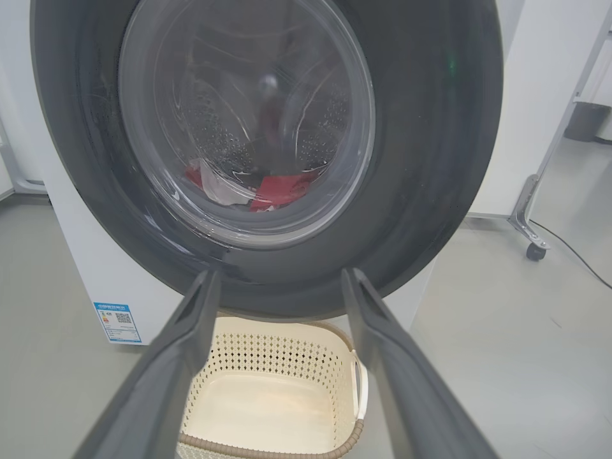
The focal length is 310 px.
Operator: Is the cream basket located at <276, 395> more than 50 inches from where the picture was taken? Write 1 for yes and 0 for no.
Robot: 0
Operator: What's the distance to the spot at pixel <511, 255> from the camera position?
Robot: 39.8 inches.
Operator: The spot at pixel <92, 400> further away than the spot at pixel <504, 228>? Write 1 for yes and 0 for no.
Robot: 0
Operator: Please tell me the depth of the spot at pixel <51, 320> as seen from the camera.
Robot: 21.3 inches.
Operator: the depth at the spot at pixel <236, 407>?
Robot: 19.5 inches.
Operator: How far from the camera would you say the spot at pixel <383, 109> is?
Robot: 14.1 inches.
